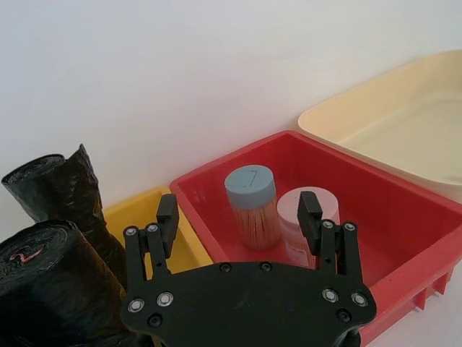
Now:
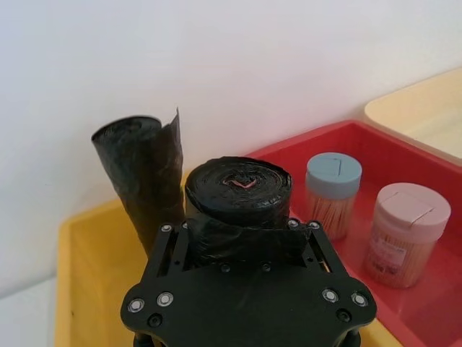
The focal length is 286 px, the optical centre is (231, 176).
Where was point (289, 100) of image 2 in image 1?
[219, 120]
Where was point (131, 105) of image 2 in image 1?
[60, 143]
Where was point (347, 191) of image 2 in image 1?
[260, 200]
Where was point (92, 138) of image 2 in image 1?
[3, 181]
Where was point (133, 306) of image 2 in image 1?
on the gripper
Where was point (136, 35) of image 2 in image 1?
[52, 83]
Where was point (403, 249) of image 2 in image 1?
[303, 250]
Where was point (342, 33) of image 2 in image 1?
[259, 53]
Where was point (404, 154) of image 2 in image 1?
[327, 158]
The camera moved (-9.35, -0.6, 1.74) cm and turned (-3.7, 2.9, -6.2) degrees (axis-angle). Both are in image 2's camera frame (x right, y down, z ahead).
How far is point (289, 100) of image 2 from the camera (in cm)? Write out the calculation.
Same point in image 1: (219, 120)
Lens distortion: small
Corrected for the turn = (219, 120) rotated by (3.7, -2.9, 6.2) degrees = (211, 99)
Disparity in x = 211 - 289 = -78 px
Pixels from centre = 211 - 231 = -20 px
Depth = (focal length * move right - pixels from centre * move ahead) / disparity = (286 * (-9.35) - (-20) * 1.74) / (-78) = (-2674.1 - (-34.8)) / (-78) = -2639.3 / (-78) = 33.8 cm
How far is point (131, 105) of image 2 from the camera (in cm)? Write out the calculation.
Same point in image 1: (60, 143)
Lens distortion: small
Corrected for the turn = (60, 143) rotated by (3.7, -2.9, 6.2) degrees = (43, 103)
Disparity in x = 43 - 131 = -88 px
Pixels from centre = 43 - 231 = -188 px
Depth = (focal length * move right - pixels from centre * move ahead) / disparity = (286 * (-9.35) - (-188) * 1.74) / (-88) = (-2674.1 - (-327.12)) / (-88) = -2346.98 / (-88) = 26.7 cm
